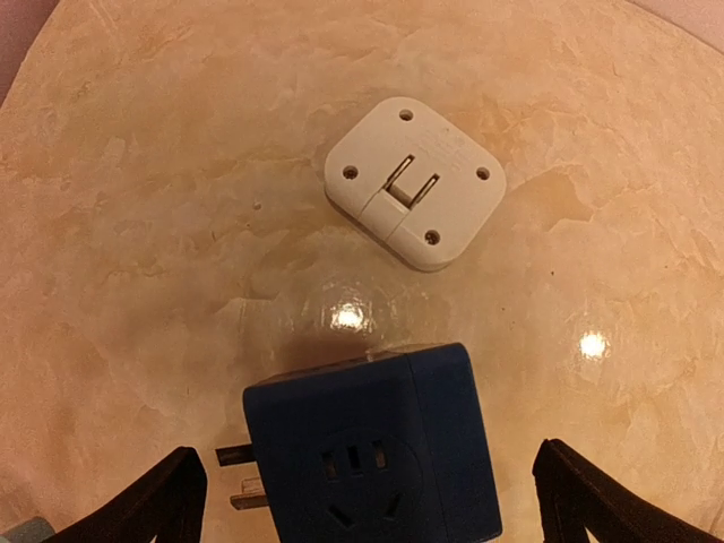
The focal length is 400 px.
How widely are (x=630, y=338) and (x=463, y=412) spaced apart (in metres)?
0.12

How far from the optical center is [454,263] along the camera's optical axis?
163 mm

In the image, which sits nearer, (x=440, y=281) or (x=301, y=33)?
(x=440, y=281)

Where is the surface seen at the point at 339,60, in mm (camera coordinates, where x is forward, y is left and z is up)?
(180, 12, 105)

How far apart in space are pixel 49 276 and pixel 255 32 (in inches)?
6.42

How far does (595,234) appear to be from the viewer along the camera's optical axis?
0.558 feet

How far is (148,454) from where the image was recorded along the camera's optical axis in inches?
5.53

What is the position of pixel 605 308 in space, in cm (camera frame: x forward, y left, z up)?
(16.4, -11.4, -1.7)

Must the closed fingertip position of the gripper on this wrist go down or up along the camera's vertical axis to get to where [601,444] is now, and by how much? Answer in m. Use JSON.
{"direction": "down", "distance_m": 0.029}

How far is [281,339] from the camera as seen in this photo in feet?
0.50

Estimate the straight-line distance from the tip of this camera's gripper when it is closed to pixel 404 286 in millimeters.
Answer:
81

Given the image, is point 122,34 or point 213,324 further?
point 122,34

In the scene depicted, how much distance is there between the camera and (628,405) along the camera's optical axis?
0.510 feet

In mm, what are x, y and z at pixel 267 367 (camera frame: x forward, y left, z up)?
(151, 37, -37)

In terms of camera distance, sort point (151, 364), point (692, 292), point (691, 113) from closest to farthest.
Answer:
point (151, 364) < point (692, 292) < point (691, 113)

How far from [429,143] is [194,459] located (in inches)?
5.51

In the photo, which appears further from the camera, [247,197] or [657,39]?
[657,39]

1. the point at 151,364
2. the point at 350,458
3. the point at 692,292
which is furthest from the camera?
the point at 692,292

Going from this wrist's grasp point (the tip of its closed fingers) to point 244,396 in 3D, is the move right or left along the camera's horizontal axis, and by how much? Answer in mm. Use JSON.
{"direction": "left", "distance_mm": 31}

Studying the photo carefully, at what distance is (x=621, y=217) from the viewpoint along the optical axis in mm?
173

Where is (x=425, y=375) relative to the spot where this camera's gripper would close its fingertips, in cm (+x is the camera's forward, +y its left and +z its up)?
(0.2, -1.4, 2.5)

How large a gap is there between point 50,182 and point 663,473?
13.98 inches

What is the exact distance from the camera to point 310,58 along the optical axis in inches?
7.06

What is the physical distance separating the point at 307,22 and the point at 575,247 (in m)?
0.18

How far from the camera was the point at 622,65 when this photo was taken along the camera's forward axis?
19.6cm

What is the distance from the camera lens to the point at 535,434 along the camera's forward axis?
0.496ft

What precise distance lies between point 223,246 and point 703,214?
0.27 meters
